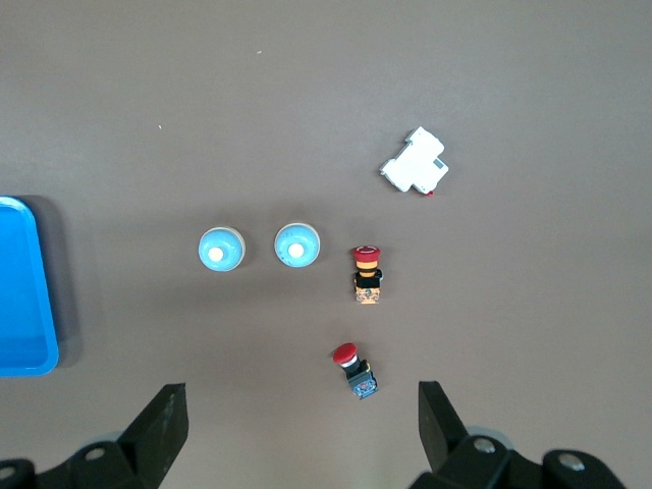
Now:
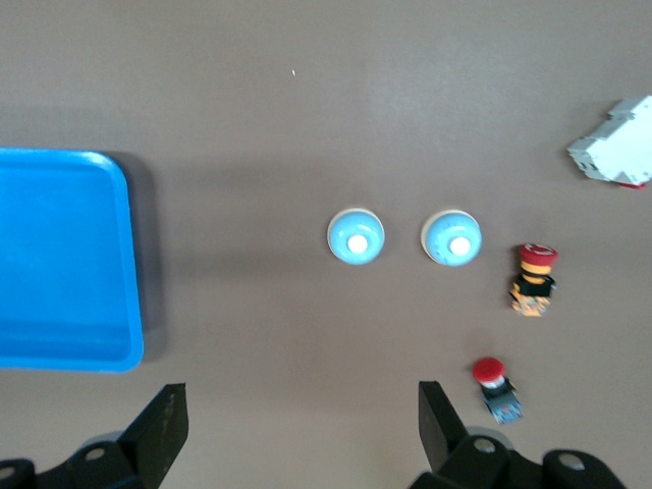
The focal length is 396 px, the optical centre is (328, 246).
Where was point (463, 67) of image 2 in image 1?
[288, 114]
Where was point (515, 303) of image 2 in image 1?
[356, 294]
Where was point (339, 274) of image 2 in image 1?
[215, 282]
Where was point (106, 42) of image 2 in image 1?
[15, 113]
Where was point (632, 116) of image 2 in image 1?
[411, 142]
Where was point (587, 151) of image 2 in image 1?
[383, 170]
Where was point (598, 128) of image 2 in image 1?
[398, 152]
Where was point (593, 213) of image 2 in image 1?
[409, 218]
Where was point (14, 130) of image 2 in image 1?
out of view
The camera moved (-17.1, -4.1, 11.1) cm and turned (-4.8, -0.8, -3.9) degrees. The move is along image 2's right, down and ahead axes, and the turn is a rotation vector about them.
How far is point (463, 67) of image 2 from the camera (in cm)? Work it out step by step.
Match in image 1: (288, 114)
Lens distortion: small
With the camera's turn undone = (288, 114) rotated by (4.8, 0.8, 3.9) degrees = (303, 74)
Parallax in x = 303 - 463 = -160 px
Pixels from centre = 303 - 328 = -25 px
Depth = (focal length × move right - pixels from centre × move ahead) / parallax = (396 × (-17.1) - (-25) × 11.1) / (-160) = (-6771.6 - (-277.5)) / (-160) = -6494.1 / (-160) = 40.6 cm
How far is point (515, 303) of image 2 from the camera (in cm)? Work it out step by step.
Match in image 1: (356, 294)
Lens distortion: small
With the camera's turn undone = (356, 294) rotated by (4.8, 0.8, 3.9) degrees = (359, 263)
Parallax in x = 359 - 515 = -156 px
Pixels from centre = 359 - 328 = 31 px
Depth = (focal length × move right - pixels from centre × move ahead) / parallax = (396 × (-17.1) - 31 × 11.1) / (-156) = (-6771.6 - 344.1) / (-156) = -7115.7 / (-156) = 45.6 cm
